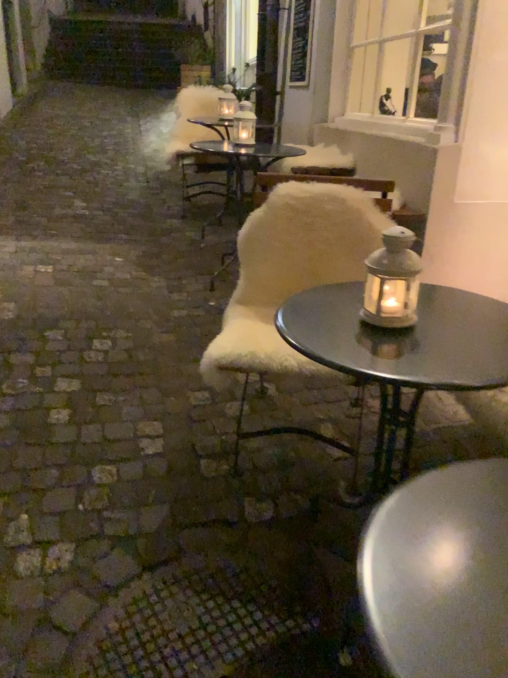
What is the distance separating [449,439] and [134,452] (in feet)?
3.62

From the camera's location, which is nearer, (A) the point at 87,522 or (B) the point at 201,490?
(A) the point at 87,522

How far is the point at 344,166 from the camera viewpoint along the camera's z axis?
3010mm

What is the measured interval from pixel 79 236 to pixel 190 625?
9.52ft

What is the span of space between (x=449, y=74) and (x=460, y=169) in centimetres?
41

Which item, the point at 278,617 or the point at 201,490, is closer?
the point at 278,617

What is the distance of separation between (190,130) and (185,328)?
2.24 m

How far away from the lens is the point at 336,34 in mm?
3945

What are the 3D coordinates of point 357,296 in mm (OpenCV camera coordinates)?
(249, -84, 1350)

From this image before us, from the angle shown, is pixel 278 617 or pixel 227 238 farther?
pixel 227 238

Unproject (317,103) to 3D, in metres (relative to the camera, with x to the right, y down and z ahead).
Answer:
(0.48, -1.71, 4.22)

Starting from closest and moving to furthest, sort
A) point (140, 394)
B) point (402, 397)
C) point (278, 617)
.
1. point (278, 617)
2. point (402, 397)
3. point (140, 394)

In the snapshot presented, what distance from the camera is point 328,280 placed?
185 cm

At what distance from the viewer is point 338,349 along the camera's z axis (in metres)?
1.10

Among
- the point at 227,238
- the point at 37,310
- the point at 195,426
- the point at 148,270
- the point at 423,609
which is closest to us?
the point at 423,609

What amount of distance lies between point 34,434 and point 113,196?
3091 mm

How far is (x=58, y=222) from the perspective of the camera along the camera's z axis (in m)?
3.95

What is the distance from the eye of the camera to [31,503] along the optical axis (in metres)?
1.70

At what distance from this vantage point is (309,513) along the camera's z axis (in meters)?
1.73

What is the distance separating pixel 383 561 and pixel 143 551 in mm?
1090

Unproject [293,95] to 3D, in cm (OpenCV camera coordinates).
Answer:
(32, -186, 444)

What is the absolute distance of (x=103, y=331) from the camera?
2.65 metres

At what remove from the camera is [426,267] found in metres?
2.73
